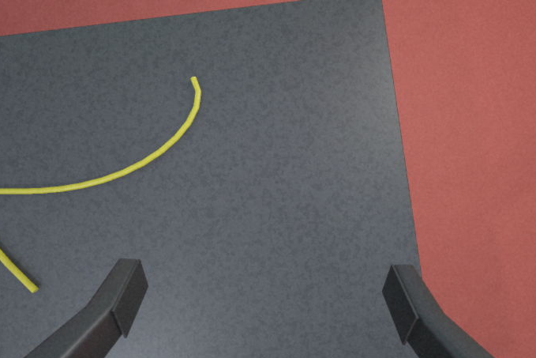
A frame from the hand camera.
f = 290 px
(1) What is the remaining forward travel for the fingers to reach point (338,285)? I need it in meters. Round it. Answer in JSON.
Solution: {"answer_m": 0.13}
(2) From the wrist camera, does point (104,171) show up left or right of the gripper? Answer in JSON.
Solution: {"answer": "left"}
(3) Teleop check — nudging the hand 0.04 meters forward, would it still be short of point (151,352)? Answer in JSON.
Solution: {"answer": true}
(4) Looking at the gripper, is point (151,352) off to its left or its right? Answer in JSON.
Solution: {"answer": "left"}
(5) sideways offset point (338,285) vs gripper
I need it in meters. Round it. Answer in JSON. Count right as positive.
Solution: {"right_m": 0.08}
